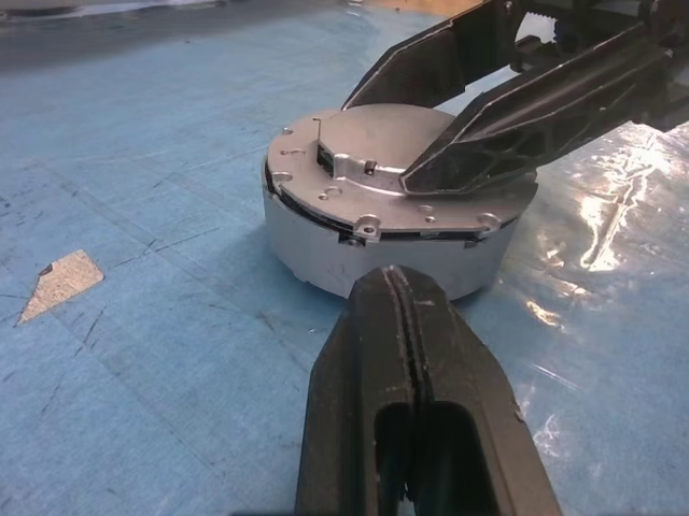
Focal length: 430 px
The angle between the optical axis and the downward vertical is 52°.
